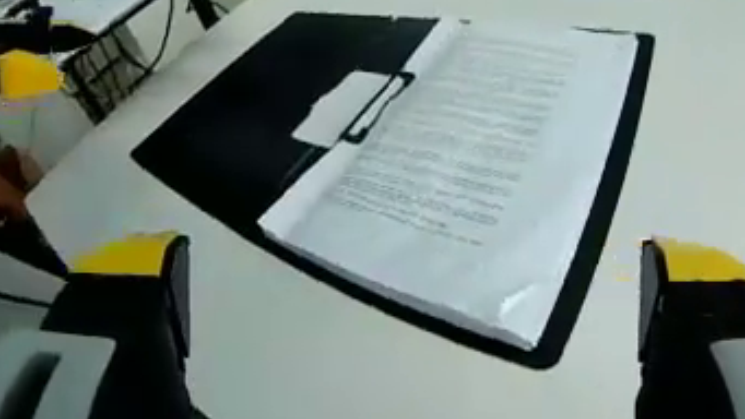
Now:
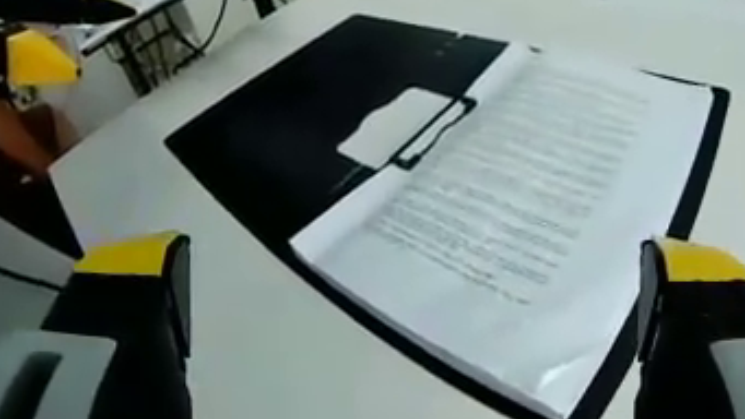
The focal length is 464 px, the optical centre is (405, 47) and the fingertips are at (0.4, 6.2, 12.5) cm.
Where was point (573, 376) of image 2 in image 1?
[531, 302]
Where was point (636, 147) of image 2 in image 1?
[568, 95]
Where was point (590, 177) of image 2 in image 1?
[526, 126]
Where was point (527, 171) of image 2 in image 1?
[466, 128]
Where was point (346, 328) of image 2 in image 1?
[316, 291]
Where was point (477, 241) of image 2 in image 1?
[428, 195]
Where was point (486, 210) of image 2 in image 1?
[433, 168]
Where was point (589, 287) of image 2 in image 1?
[536, 223]
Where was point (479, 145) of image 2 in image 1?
[420, 112]
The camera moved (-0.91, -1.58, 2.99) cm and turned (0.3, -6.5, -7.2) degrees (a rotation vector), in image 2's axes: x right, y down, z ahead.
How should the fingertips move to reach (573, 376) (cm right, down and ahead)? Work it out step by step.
Same point in image 1: (531, 302)
Lens distortion: too large to triangulate
Depth by eye ≈ 18.0 cm
Right of the camera ≈ 8.5 cm
Down from the camera ≈ 16.7 cm
Offset = (right, down, depth) − fingertips = (8.5, 16.7, 18.0) − (0.4, 6.2, 12.5) = (8.1, 10.5, 5.5) cm
Is that point where the fingertips would close? no
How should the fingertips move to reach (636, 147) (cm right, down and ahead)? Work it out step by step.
Same point in image 1: (568, 95)
Lens distortion: too large to triangulate
Depth by eye ≈ 31.3 cm
Right of the camera ≈ 17.4 cm
Down from the camera ≈ 7.5 cm
Offset = (right, down, depth) − fingertips = (17.4, 7.5, 31.3) − (0.4, 6.2, 12.5) = (17.0, 1.3, 18.8) cm
Is that point where the fingertips would close? no
